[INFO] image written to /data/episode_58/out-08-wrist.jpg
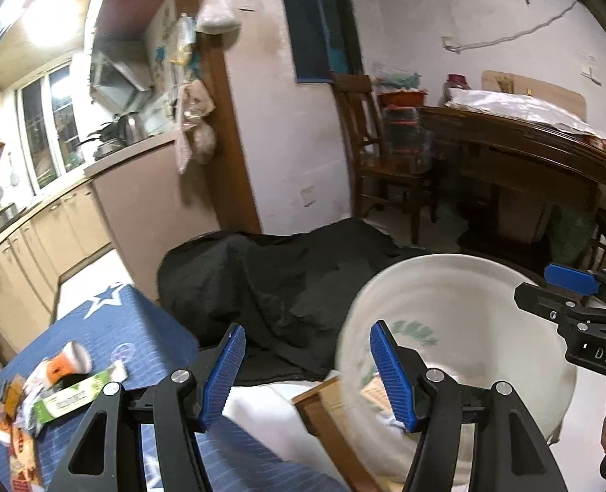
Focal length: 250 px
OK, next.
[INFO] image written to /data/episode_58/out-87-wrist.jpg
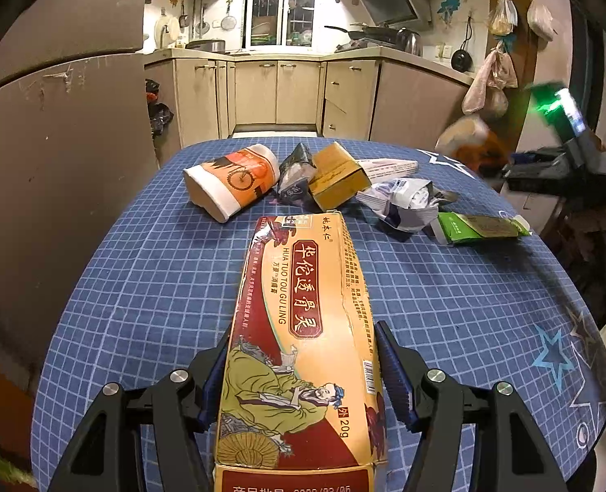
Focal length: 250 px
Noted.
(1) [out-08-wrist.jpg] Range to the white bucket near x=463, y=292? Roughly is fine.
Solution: Its depth is about 11 inches.
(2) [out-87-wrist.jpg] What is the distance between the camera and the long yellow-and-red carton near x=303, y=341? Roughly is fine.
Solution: The camera is 4 inches from the long yellow-and-red carton near x=303, y=341.
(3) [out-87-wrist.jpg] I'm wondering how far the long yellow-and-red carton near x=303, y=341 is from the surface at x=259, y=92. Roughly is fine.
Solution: I'd say 99 inches.
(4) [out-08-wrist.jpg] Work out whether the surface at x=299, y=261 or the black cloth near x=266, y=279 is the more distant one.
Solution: The surface at x=299, y=261 is deeper.
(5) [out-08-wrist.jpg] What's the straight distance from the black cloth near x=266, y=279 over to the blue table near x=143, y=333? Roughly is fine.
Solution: The distance is about 22 inches.
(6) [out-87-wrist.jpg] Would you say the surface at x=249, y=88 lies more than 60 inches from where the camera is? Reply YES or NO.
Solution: YES.
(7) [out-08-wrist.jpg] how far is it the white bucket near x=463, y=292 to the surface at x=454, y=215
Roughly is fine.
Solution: Approximately 52 inches.
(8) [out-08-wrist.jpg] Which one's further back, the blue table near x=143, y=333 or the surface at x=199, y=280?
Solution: The surface at x=199, y=280 is deeper.
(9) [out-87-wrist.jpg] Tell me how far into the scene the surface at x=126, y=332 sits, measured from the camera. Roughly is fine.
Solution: Maybe 5 inches.
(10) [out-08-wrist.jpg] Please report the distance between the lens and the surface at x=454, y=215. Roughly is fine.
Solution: About 53 inches.
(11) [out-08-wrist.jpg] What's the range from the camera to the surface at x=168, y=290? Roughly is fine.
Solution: Estimated at 31 inches.
